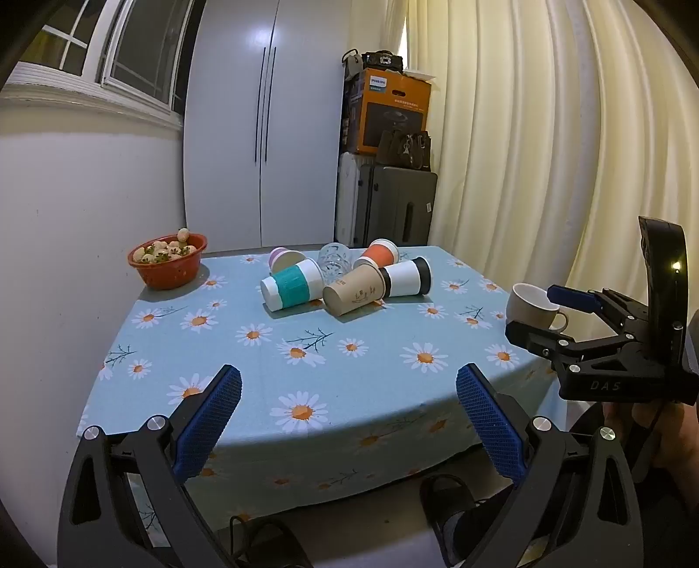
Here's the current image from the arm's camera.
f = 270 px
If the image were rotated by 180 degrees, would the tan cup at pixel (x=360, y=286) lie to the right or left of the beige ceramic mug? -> Right
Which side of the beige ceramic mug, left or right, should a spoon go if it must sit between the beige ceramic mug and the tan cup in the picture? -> Left
